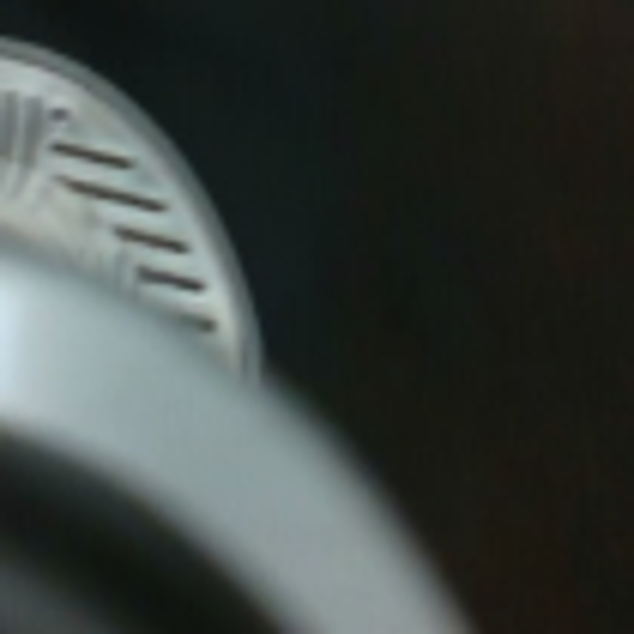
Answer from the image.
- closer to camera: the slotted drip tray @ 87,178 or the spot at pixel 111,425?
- the spot at pixel 111,425
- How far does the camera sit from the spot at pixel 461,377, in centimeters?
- 40.6 cm
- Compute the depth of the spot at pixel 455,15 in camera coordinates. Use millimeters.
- 400 mm
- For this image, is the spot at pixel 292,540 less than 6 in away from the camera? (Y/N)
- Y
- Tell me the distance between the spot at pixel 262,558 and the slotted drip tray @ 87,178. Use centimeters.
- 26.7 cm
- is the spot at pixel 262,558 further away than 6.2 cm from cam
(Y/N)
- Y
